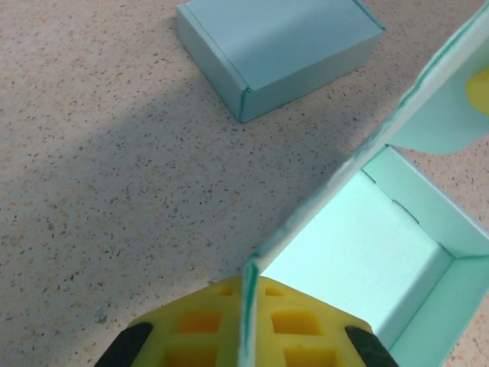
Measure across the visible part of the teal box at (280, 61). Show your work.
Physical size ~ 16.4 cm
Endpoints: (195, 61), (366, 61)
Size in the image = 366 - 195 = 171 px
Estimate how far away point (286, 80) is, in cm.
23.4
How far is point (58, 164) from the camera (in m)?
0.222
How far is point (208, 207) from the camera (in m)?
0.224
